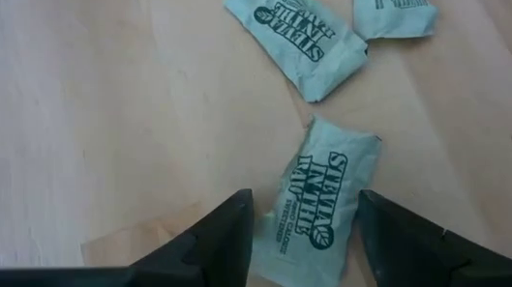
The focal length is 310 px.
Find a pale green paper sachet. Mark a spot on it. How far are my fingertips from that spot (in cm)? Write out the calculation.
Where the fingertips would meet: at (307, 203), depth ~ 11.0 cm
Pale green paper sachet: at (305, 227), depth ~ 10.6 cm
Ahead = object depth - fingertip depth = 10.6 - 11.0 = -0.4 cm
Right of the fingertips ~ -0.1 cm
Down from the fingertips ~ 0.8 cm
Straight-line distance = sqrt(ahead**2 + right**2 + down**2) = sqrt((-0.4)**2 + (-0.1)**2 + 0.8**2) = 0.9 cm
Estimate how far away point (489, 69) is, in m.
0.12
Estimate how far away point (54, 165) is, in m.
0.11
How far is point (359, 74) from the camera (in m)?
0.12
